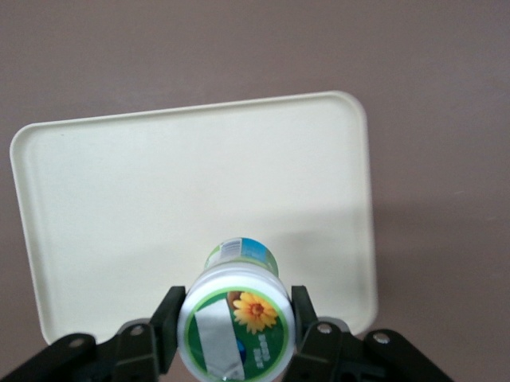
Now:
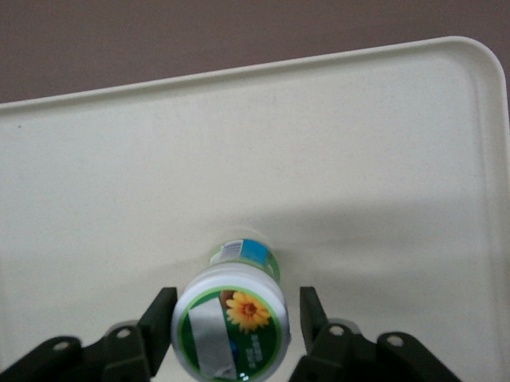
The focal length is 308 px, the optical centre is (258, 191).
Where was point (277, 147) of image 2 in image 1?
[226, 157]
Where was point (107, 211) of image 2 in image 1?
[116, 193]
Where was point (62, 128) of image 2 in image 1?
[89, 138]
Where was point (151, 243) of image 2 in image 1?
[144, 215]
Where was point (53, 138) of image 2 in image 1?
[83, 144]
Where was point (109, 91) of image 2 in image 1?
[120, 117]
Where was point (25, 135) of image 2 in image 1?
[65, 142]
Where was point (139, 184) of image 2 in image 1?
[137, 177]
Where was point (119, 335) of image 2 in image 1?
on the gripper
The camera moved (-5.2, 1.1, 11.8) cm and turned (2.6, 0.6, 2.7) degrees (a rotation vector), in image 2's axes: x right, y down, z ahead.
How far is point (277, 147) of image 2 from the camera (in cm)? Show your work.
Match in image 1: (226, 157)
Lens distortion: small
Corrected for the turn = (226, 157) rotated by (-2.6, -0.6, -2.7) degrees = (222, 173)
Parallax in x = 222 - 277 = -55 px
Pixels from centre = 222 - 258 = -36 px
Depth = (focal length * move right - pixels from centre * move ahead) / parallax = (308 * (-5.2) - (-36) * 11.8) / (-55) = (-1601.6 - (-424.8)) / (-55) = -1176.8 / (-55) = 21.4 cm
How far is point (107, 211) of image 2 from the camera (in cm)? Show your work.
Match in image 1: (116, 193)
Lens distortion: small
Corrected for the turn = (116, 193) rotated by (-2.6, -0.6, -2.7) degrees = (112, 214)
Parallax in x = 112 - 107 = 5 px, too small to triangulate
Depth: about 21.8 cm
